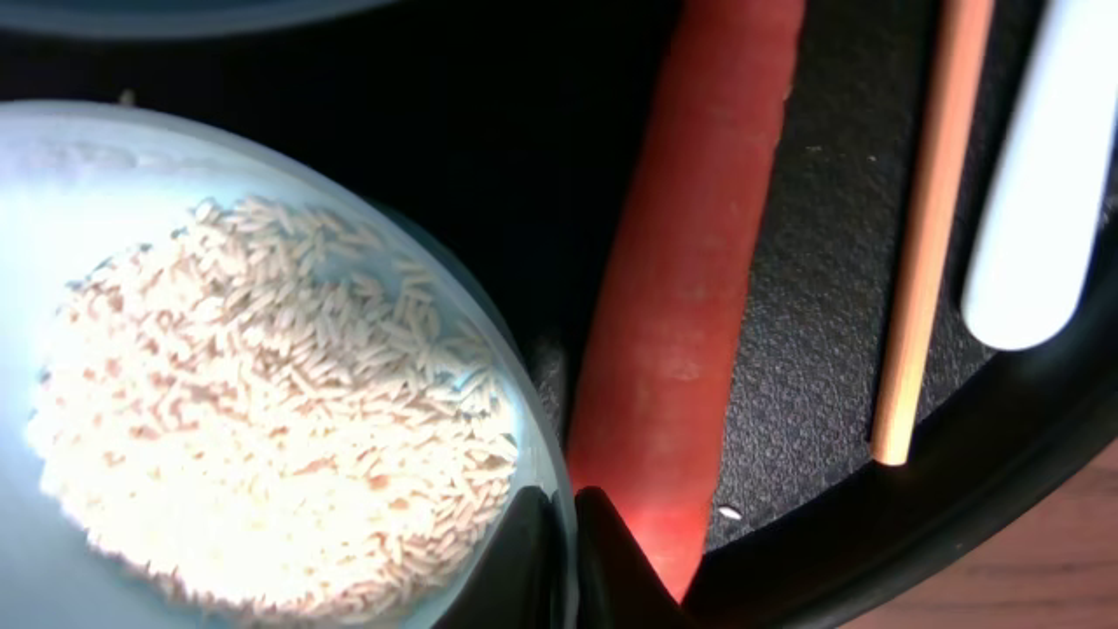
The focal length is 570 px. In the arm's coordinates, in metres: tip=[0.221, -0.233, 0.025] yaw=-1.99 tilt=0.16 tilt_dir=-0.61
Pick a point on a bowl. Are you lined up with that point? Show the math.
Bowl: pixel (110, 166)
Spot straight below the gripper: (555, 427)
Error right in the image ≈ -0.072 m
Error up in the image ≈ 0.056 m
Image right, in the arm's axes = (cos(yaw), sin(yaw)) = (cos(-1.99), sin(-1.99)) = (-0.407, -0.913)
Image up, in the arm's axes = (-sin(yaw), cos(yaw)) = (0.913, -0.407)
Move = error right * image right + error up * image up = -0.072 * (-0.407, -0.913) + 0.056 * (0.913, -0.407) = (0.080, 0.043) m
Goal = tip + move = (0.221, -0.233) + (0.080, 0.043) = (0.301, -0.190) m
Distance to move = sqrt(0.080^2 + 0.043^2) = 0.091 m
Lined up (within 0.02 m)? 0.091 >= 0.02, so no
